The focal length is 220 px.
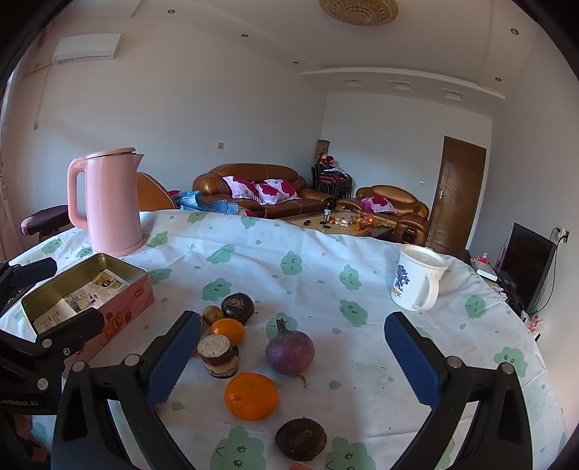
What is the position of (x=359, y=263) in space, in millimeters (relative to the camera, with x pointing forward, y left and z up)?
(443, -137, -30)

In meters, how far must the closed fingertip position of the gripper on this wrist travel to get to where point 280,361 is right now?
0.096

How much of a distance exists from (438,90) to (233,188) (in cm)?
369.1

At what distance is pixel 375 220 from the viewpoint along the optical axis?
2178mm

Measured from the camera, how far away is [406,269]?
0.334 meters

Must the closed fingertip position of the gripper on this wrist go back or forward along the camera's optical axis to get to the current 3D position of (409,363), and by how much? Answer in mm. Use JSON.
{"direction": "back", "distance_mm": 52}

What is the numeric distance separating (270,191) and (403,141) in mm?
2753

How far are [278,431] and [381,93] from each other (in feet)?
16.163

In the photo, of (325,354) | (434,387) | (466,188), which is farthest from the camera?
(466,188)

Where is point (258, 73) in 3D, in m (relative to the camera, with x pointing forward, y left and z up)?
(2.625, 0.517, 2.712)

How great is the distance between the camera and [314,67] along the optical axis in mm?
2968

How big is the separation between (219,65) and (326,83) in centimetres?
237.5

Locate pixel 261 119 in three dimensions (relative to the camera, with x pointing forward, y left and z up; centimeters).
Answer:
(306.0, 48.0, 203.8)

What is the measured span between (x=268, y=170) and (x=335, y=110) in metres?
2.326

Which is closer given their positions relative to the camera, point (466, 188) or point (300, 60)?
point (300, 60)

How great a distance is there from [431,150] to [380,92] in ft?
5.067

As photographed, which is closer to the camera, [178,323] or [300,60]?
[178,323]

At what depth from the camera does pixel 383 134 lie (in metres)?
3.623

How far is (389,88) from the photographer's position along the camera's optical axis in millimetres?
3022

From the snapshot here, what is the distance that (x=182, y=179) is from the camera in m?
2.431

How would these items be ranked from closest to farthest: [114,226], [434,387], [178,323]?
[434,387], [178,323], [114,226]

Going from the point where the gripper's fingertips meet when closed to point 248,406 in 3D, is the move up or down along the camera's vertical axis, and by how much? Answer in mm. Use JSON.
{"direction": "down", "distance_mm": 89}

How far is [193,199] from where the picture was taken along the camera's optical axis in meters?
1.357

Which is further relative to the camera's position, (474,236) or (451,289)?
(474,236)

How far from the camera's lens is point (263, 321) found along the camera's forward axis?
287 millimetres

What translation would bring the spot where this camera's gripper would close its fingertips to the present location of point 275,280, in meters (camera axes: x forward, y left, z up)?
(0.251, 0.030, -0.017)

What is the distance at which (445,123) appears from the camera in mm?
2867
